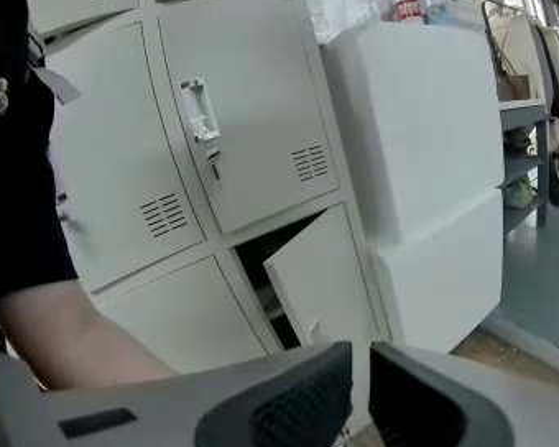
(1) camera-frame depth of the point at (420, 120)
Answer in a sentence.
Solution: The point at (420, 120) sits 46 cm from the camera.
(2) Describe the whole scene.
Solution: A bank of pale metal lockers with vents and handles fills much of the tilted view, and one lower door hangs open. Large white blocks are stacked beside it, with a grey shelving unit farther back on the right. A person's bare forearm and black sleeve are on the left, and dark gripper fingers are at the bottom.
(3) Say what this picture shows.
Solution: A tilted view from behind a dark gripper shows light-coloured metal lockers, one with its door ajar, beside large white blocks and a person's arm.
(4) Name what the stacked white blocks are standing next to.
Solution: A light grey metal locker cabinet
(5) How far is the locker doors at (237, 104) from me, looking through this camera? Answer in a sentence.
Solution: From where the picture was taken, the locker doors at (237, 104) are about 43 cm away.
